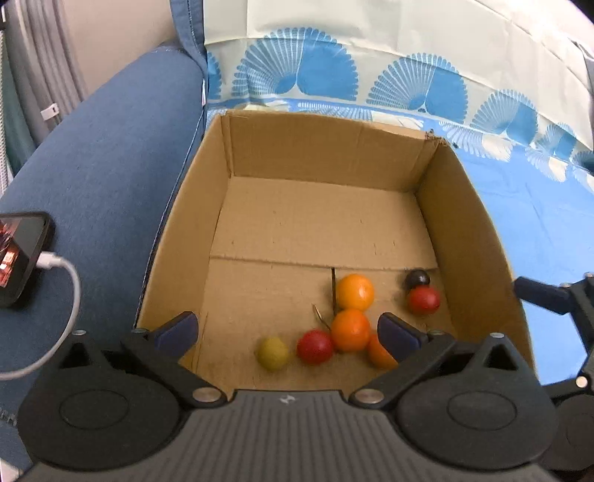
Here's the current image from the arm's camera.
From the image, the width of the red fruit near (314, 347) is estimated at 3.2 cm.
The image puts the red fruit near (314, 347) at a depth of 22.0 cm.
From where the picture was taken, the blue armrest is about 21.6 cm away.
